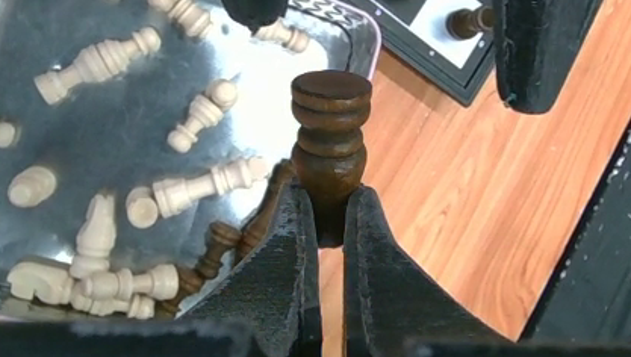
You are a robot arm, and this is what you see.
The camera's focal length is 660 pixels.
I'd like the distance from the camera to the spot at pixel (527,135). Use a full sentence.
The depth at the spot at pixel (527,135) is 37.9 cm.

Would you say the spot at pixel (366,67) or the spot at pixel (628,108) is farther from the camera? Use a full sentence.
In this photo, of the spot at pixel (366,67) and the spot at pixel (628,108), the more distant one is the spot at pixel (628,108).

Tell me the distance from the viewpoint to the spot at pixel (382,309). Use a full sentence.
Measured from the camera, the spot at pixel (382,309) is 8.2 cm away.

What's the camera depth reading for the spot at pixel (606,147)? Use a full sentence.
Looking through the camera, the spot at pixel (606,147) is about 39.3 cm away.

